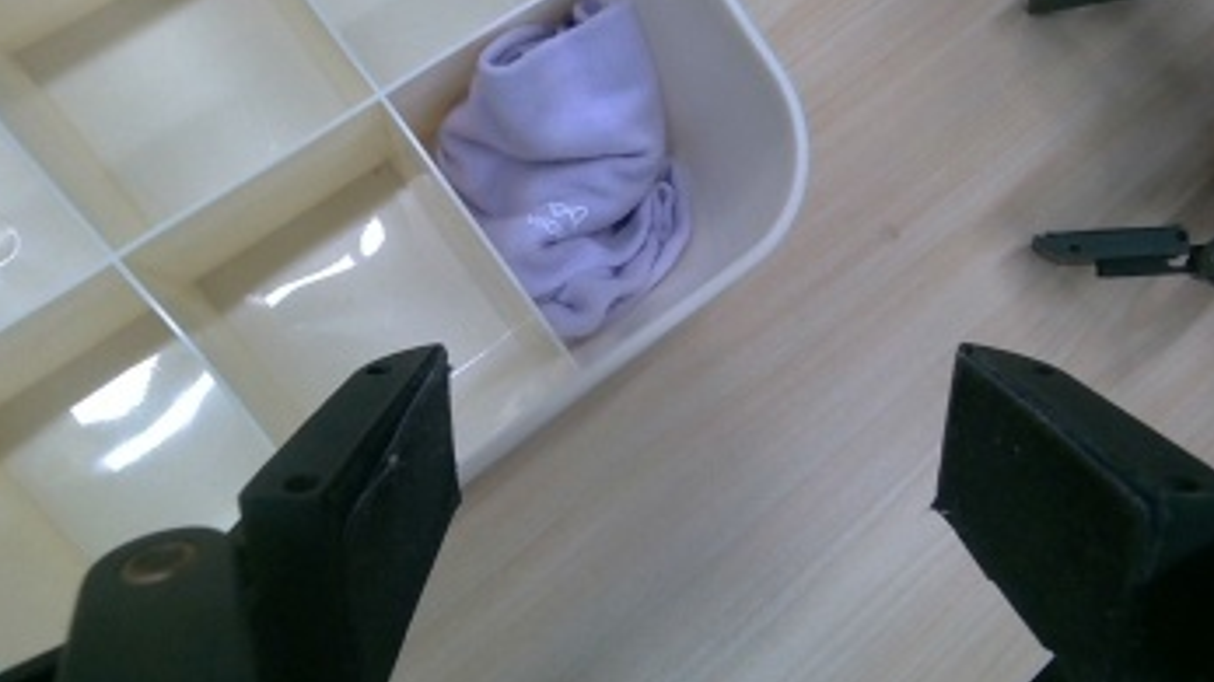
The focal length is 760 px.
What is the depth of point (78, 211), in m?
0.134
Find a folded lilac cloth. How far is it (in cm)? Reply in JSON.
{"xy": [572, 166], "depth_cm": 17.0}
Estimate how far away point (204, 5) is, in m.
0.182
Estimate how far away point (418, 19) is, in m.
0.196
